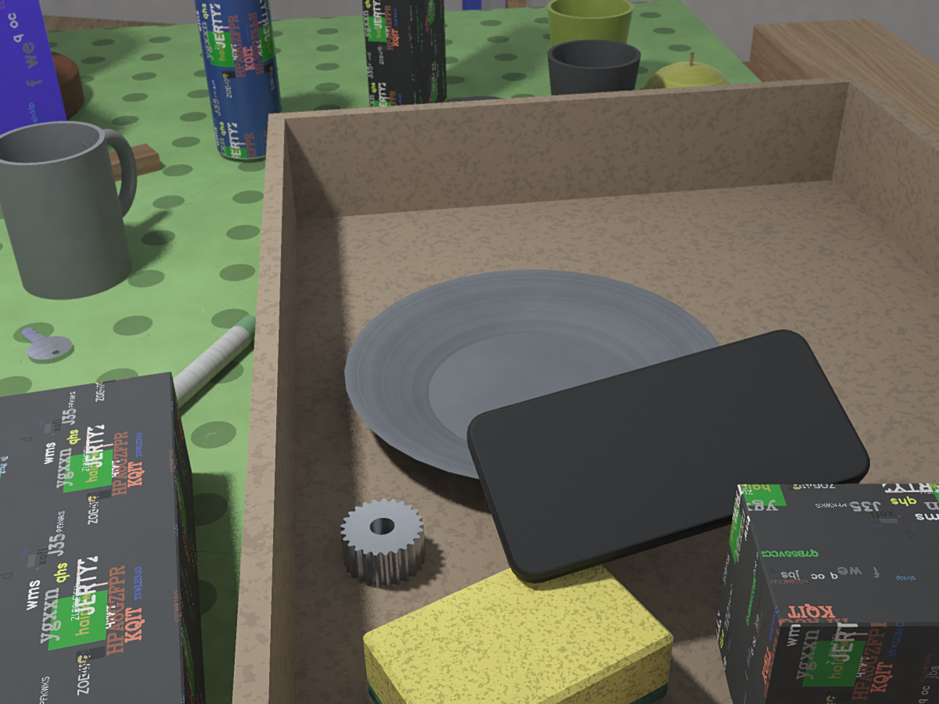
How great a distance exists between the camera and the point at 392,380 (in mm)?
550

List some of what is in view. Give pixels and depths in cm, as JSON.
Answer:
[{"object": "sponge", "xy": [523, 646], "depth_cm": 37.7}, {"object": "plate", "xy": [502, 351], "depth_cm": 58.5}]

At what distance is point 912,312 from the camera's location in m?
0.618

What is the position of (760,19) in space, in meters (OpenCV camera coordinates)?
(0.878, -1.003, 3.265)

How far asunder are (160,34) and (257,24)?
1.257 feet

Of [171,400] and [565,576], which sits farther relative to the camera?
[171,400]

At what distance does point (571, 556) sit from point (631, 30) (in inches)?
31.77

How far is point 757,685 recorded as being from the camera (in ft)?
1.164

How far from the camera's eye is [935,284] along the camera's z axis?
64.5cm

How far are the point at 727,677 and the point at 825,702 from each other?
0.060 meters

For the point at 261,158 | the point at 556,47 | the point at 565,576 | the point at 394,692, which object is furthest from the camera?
the point at 261,158

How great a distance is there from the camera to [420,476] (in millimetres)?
504

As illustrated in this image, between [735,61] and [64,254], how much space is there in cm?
64.3

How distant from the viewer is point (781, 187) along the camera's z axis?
763 mm

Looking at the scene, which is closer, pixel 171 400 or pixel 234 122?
pixel 171 400

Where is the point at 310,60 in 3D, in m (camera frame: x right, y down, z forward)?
(-0.151, -0.277, 1.026)

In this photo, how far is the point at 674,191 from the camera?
760mm

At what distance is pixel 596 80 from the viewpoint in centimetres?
73.8
